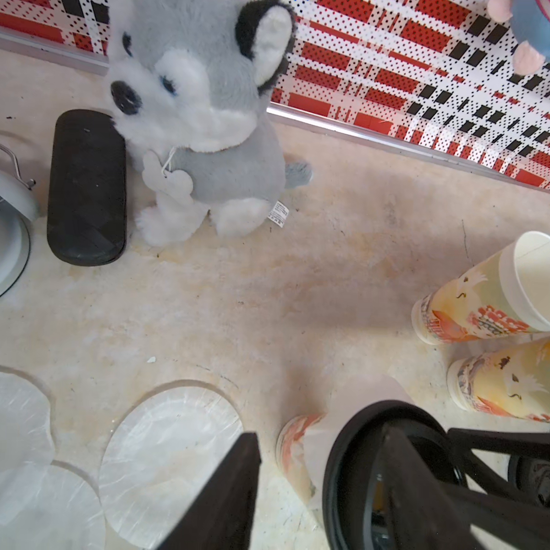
Going to the cup and then back again, does the gripper move leftward first, in the camera's view?
Options: yes | no
no
For the quickest grab of the cup, should the gripper parked at the right or left edge of the picture be used?
Options: left | right
right
